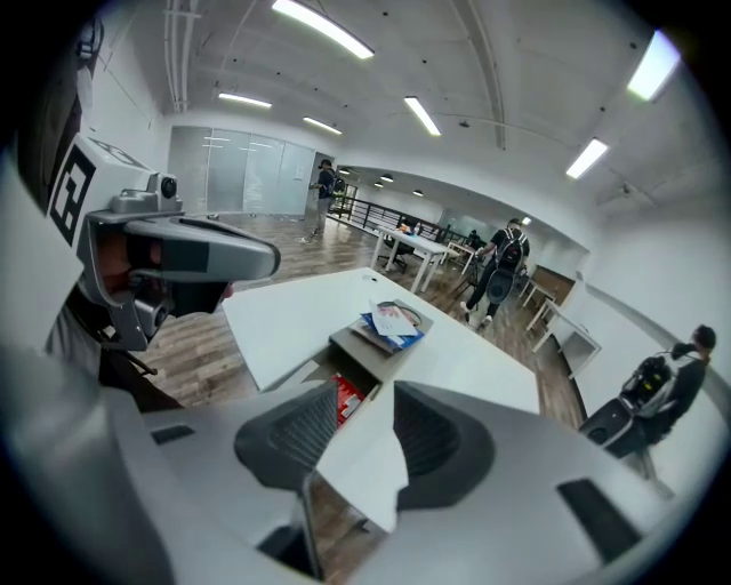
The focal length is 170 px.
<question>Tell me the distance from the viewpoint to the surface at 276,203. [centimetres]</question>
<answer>453.7 cm.</answer>
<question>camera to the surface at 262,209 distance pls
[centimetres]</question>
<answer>431.5 cm.</answer>
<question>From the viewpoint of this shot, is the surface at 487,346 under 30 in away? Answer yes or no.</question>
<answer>Yes.</answer>
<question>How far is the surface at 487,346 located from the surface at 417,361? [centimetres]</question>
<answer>30.5 cm.</answer>
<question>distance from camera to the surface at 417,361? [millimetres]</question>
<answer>376 mm.</answer>
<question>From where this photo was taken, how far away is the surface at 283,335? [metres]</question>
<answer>0.333 m.</answer>
